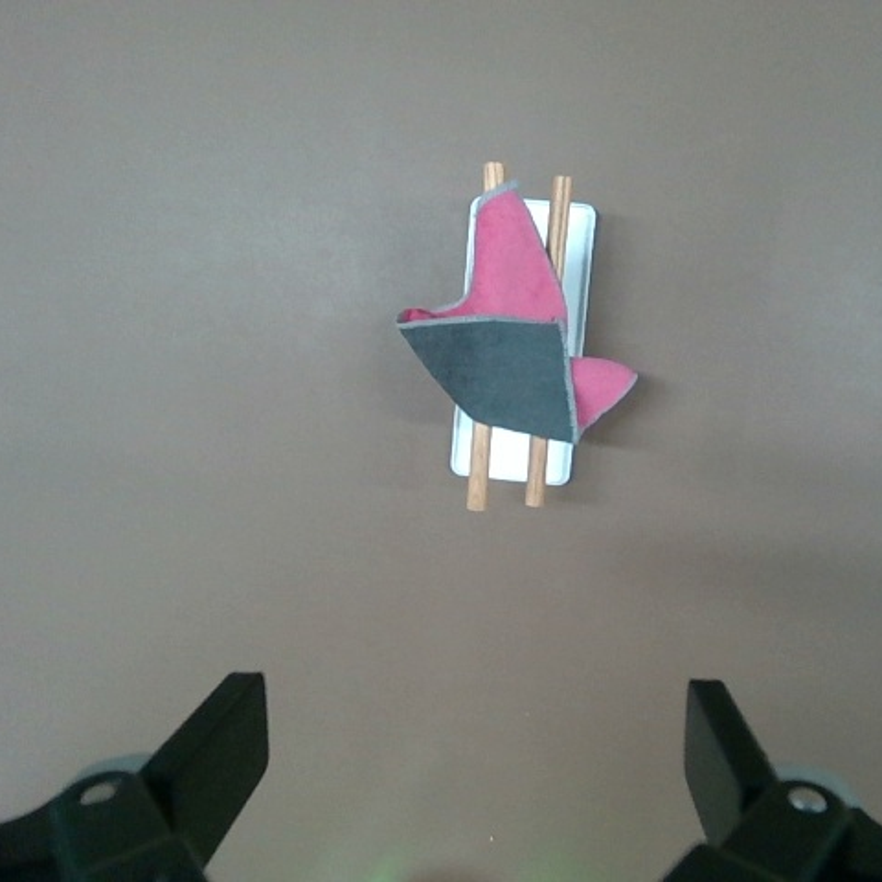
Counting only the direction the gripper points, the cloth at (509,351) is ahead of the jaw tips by 34.1 cm.
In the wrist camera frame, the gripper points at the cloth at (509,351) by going up.
